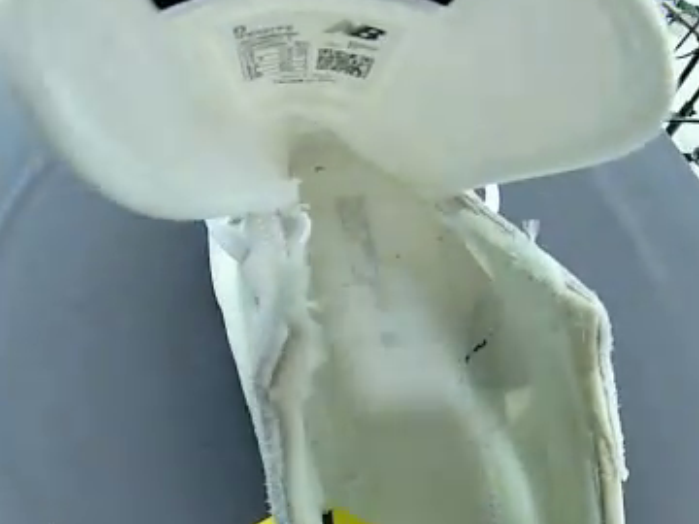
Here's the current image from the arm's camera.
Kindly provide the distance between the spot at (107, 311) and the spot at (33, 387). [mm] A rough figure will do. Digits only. 57
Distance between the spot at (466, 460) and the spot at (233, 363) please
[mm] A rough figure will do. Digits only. 101
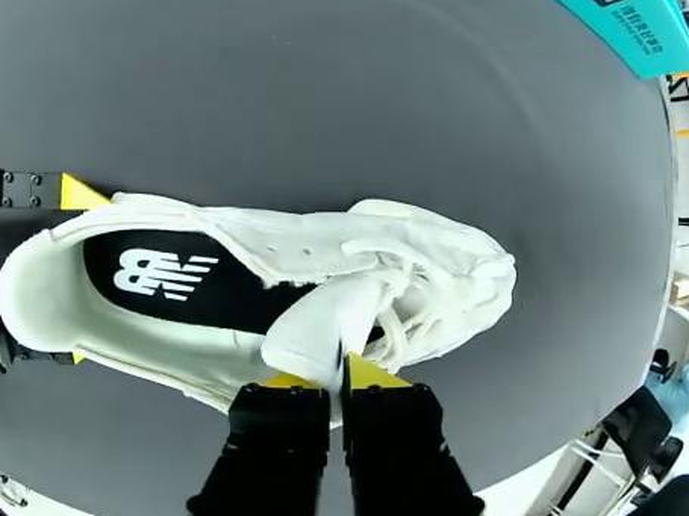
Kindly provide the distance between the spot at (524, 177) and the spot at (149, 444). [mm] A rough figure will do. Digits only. 411
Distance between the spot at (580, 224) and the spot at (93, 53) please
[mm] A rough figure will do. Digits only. 496
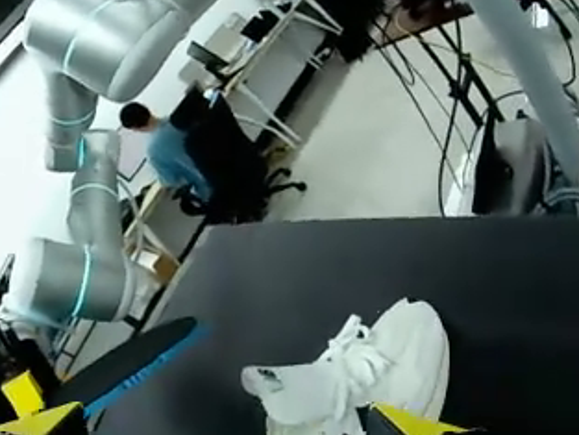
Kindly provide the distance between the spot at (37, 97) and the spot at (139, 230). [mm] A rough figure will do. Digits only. 1561
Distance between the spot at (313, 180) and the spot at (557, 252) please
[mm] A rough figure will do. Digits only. 2396
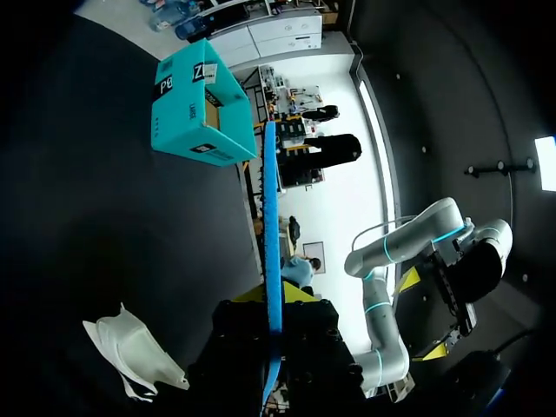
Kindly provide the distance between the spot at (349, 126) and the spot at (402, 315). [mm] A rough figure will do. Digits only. 3921
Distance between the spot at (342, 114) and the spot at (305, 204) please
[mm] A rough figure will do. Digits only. 1880
